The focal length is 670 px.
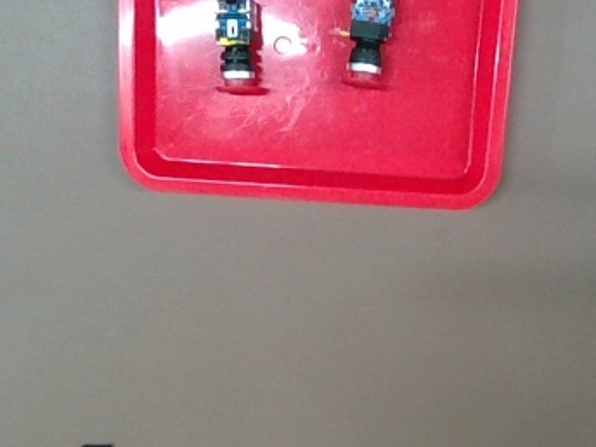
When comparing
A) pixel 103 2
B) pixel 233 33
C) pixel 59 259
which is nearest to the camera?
pixel 233 33

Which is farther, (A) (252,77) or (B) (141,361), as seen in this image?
(B) (141,361)

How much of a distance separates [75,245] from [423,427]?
38.2 centimetres

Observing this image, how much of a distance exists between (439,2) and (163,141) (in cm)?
27.5

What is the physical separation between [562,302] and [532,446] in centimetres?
15.3

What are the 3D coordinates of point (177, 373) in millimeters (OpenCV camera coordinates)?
(-118, 148, 673)

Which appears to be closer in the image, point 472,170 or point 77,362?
point 472,170

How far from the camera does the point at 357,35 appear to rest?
22.06 inches

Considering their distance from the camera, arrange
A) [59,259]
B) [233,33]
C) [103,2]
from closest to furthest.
[233,33] < [103,2] < [59,259]

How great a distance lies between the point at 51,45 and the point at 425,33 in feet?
1.092

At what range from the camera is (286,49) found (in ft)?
1.966

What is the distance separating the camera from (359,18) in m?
0.555

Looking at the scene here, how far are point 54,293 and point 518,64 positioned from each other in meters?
0.485

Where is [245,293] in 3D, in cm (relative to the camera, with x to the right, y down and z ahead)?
(-4.9, 6.7, 64.9)

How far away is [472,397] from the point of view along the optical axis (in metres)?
0.648

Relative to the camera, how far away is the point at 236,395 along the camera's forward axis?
671 mm

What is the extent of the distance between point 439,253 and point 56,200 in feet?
1.189

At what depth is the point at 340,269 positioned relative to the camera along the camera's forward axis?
2.085 feet

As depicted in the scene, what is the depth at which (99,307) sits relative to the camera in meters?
0.667

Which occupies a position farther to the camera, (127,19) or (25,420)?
(25,420)

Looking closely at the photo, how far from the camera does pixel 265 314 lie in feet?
2.137

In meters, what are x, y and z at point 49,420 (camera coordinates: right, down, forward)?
(-0.250, 0.199, 0.696)

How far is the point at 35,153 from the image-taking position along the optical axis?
64.2 centimetres
